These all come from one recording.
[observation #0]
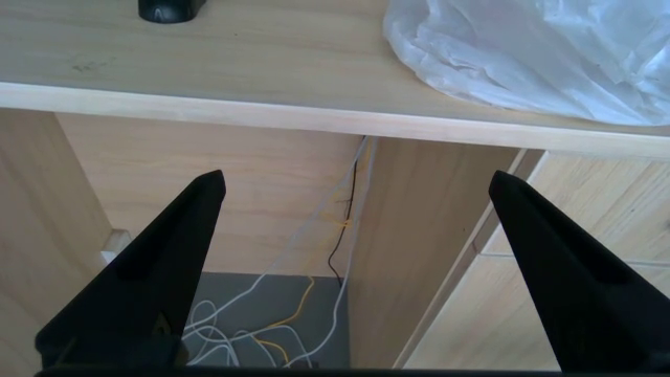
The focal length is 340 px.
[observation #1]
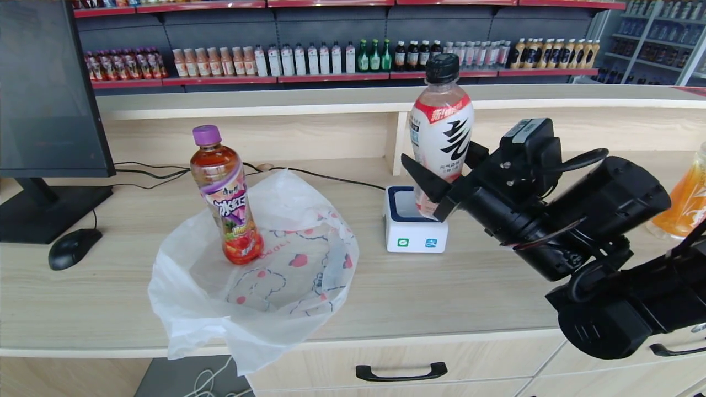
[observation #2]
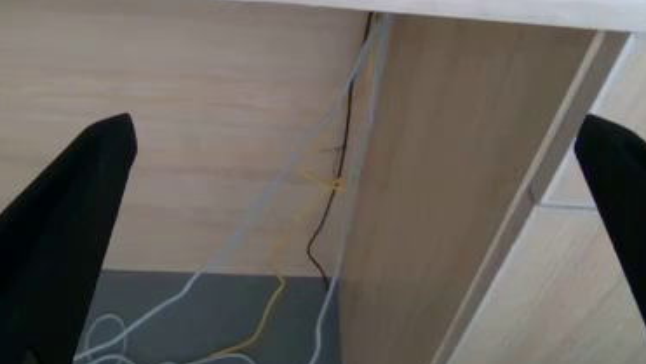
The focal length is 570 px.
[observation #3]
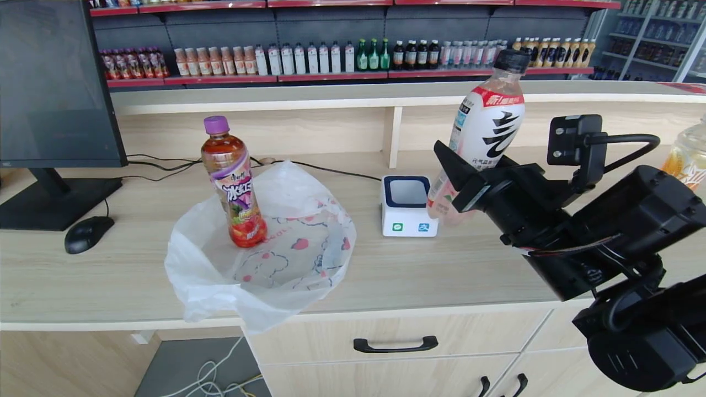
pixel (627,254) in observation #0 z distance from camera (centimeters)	40.4
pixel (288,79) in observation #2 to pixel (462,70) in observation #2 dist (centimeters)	39.5
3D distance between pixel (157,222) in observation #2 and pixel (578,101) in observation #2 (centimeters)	90.2
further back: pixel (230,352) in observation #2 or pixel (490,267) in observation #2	pixel (230,352) in observation #2
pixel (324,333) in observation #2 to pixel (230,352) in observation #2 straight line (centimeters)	18.7
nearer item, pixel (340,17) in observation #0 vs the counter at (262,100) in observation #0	counter at (262,100) in observation #0
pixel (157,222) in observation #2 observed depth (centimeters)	108.9
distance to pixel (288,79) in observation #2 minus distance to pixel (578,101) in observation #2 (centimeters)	52.0
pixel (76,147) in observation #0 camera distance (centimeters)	78.2
